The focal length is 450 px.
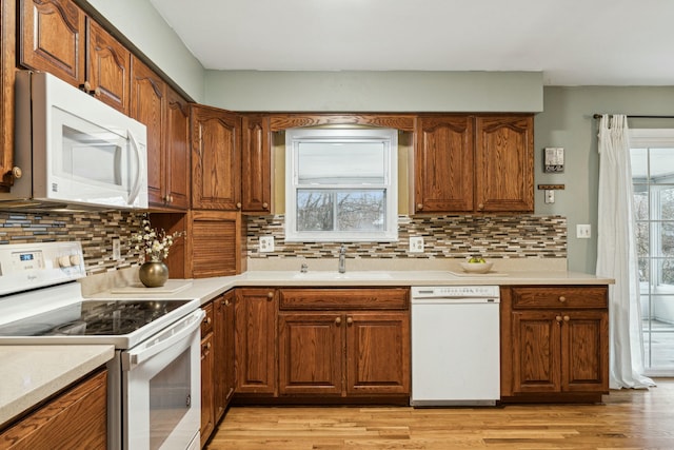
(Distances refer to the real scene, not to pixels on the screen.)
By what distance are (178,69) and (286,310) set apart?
164 centimetres

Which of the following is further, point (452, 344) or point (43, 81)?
point (452, 344)

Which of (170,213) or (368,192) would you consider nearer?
(170,213)

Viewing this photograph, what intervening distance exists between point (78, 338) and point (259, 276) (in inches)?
70.2

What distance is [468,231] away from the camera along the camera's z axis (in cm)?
359

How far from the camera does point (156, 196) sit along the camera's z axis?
2492mm

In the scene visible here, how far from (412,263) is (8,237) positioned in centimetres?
261

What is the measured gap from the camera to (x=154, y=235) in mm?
2682

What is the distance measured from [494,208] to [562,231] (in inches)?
29.1

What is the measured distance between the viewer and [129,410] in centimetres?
140

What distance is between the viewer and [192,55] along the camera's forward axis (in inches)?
119

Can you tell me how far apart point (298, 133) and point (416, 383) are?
2.03m

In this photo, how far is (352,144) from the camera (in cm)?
362

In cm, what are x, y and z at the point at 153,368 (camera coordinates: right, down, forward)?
(-64, 50, 158)

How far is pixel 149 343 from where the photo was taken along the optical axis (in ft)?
5.09

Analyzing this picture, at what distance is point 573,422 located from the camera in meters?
2.81

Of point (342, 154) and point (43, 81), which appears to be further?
point (342, 154)

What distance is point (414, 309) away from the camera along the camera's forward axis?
2.97 metres

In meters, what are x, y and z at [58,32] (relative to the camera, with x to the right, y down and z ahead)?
(-0.98, -0.68, 1.60)

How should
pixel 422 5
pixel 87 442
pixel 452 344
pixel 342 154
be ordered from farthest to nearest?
pixel 342 154
pixel 452 344
pixel 422 5
pixel 87 442

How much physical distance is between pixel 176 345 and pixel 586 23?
108 inches

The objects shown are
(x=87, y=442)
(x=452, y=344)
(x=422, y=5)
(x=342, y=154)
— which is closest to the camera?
(x=87, y=442)

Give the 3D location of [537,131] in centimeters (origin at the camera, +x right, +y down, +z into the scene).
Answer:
(160, -75, 363)
